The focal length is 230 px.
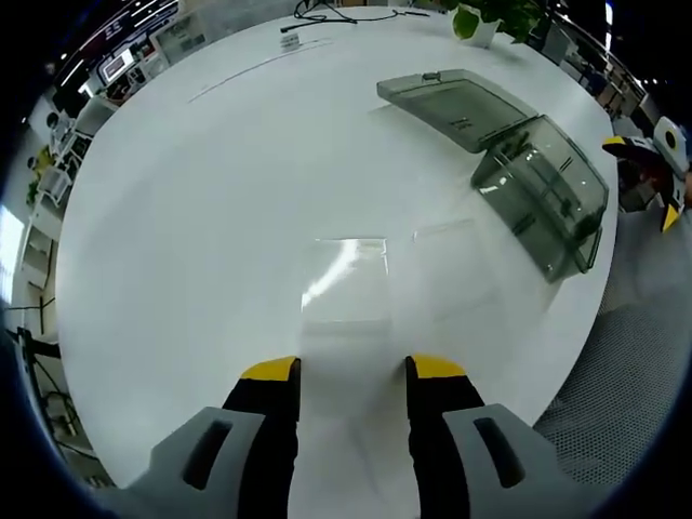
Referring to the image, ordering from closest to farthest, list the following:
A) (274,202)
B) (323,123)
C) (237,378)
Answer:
(237,378), (274,202), (323,123)

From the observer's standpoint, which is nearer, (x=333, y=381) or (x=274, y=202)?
(x=333, y=381)

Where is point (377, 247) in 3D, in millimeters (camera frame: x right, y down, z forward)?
(17, -8, 147)

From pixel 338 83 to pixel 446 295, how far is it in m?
0.26

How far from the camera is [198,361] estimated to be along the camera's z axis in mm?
121

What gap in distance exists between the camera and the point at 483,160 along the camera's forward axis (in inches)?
5.26

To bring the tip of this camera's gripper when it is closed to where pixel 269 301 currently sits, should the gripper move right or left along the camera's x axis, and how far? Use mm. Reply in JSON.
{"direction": "left", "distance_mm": 55}

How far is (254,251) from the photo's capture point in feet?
0.48

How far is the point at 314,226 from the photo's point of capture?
0.498 ft

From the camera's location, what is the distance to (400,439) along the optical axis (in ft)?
0.35

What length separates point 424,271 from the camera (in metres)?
0.14

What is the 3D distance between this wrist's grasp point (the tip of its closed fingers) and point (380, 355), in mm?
16

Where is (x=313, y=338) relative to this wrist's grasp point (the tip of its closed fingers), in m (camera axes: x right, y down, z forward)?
(-0.026, -0.011, 0.013)

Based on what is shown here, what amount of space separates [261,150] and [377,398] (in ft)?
0.70

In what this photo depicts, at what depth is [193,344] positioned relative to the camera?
12.4cm

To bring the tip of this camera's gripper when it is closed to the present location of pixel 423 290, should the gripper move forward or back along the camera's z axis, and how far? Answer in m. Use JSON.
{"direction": "forward", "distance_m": 0.022}

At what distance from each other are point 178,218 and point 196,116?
0.596ft

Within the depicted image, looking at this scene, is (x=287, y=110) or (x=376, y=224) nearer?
(x=376, y=224)

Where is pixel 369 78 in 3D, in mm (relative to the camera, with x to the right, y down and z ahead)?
(23, -230, 223)

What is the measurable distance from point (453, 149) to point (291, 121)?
0.16 metres

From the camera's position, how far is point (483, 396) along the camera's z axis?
0.368ft

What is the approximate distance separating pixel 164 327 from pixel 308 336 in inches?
4.70

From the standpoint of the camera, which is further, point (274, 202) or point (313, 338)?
point (274, 202)

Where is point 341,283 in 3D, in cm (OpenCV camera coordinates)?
(-0.6, 1.5, 13.9)

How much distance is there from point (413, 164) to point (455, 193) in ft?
0.13

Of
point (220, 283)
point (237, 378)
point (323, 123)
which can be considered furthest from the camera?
point (323, 123)

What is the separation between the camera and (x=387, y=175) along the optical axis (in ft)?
0.54
